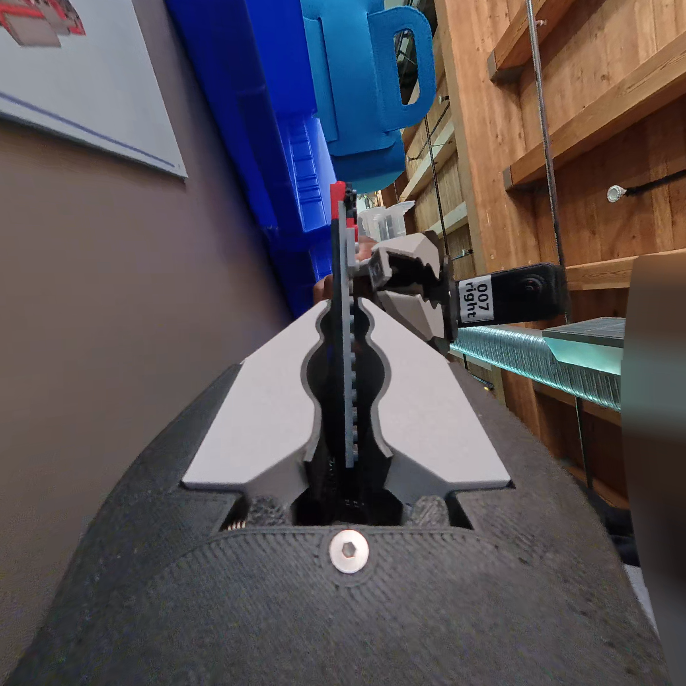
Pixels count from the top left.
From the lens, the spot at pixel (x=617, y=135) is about 99.9 inches away.
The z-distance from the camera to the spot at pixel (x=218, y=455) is 2.8 inches.
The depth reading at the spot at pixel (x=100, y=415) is 3.5 inches.
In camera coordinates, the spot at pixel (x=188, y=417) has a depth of 3.1 inches.
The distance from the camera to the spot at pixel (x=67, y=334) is 3.2 inches.
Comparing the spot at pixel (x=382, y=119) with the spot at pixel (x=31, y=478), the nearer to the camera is the spot at pixel (x=31, y=478).
